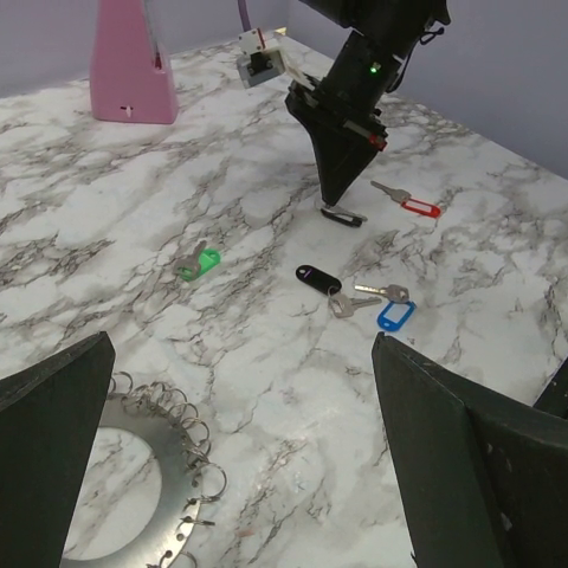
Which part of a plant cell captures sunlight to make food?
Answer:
The chloroplast
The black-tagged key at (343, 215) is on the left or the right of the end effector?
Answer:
right
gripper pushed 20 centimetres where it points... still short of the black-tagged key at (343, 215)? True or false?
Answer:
true
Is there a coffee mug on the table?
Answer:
No
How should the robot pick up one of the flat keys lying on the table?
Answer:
Pinch it gently by its edges
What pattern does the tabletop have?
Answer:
White and grey marble
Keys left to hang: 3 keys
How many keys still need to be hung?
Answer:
3 keys
